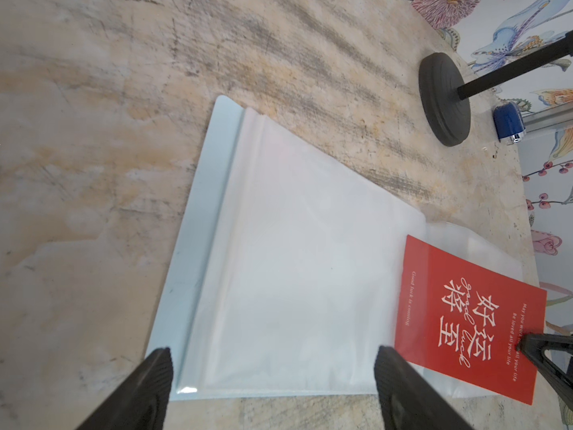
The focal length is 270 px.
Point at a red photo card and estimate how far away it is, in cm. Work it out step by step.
Location: (468, 312)
Endpoints: (450, 376), (487, 270)
Span in pixels = √((487 − 450)² + (376 − 270)²) = 112 px
True span ≈ 9.3 cm
Depth = focal length × true span / span in pixels = 270 × 9.3 / 112 = 22.4 cm
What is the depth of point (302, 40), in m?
0.205
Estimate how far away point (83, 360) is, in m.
0.103
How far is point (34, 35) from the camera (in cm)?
10.8
